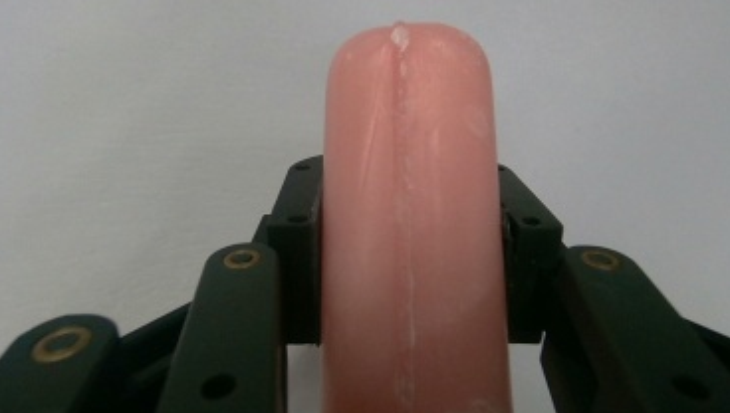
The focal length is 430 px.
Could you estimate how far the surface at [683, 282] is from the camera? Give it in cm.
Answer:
13.8 cm
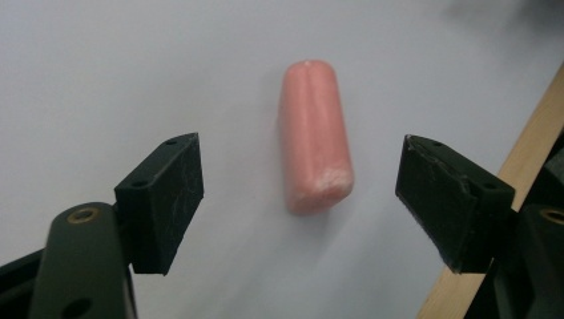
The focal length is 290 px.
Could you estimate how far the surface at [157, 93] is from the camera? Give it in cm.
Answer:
20.4 cm
